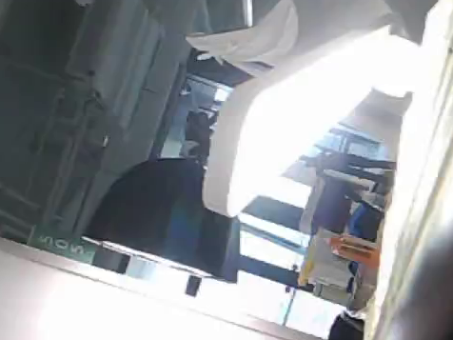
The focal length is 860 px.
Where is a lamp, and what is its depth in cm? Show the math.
Position in the image: (154, 224)
Edge pixels: (106, 191), (238, 229)
Size in the image = √((238 - 106)² + (229 - 191)²) = 137 px
Actual size ≈ 63.5 cm
Distance = focal length × actual size / size in the image = 860 × 63.5 / 137 = 398.6 cm
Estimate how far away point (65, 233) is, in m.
4.971
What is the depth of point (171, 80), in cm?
561.1
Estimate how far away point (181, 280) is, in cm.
440.7
